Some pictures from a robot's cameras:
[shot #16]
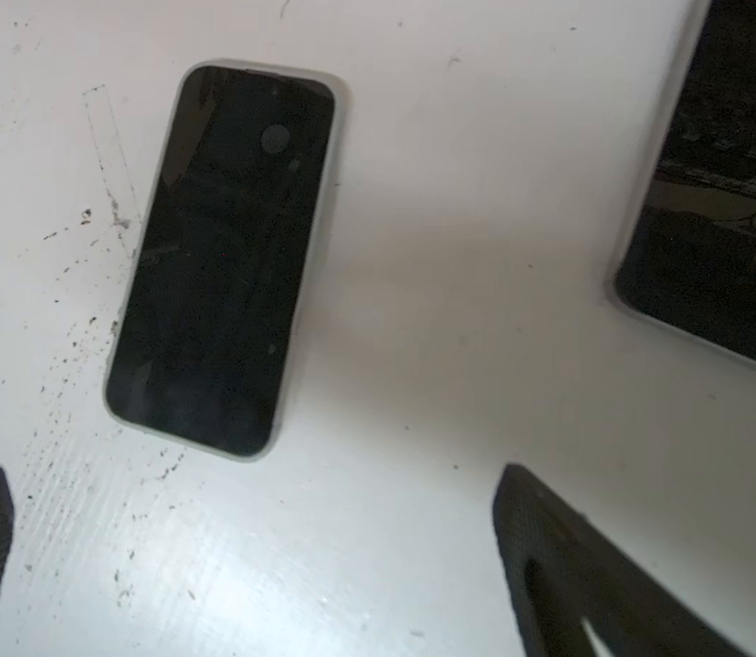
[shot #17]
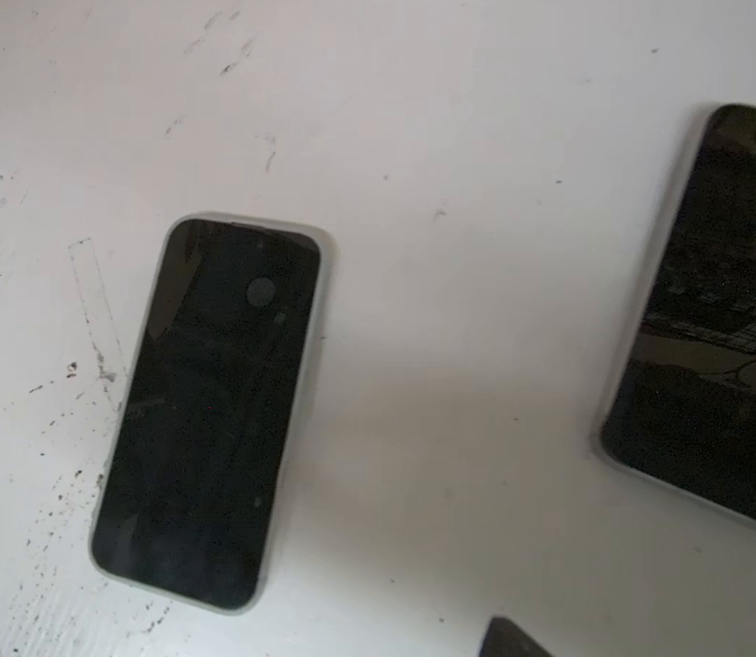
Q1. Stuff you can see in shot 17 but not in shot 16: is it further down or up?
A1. Up.

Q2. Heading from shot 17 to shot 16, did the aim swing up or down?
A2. Down.

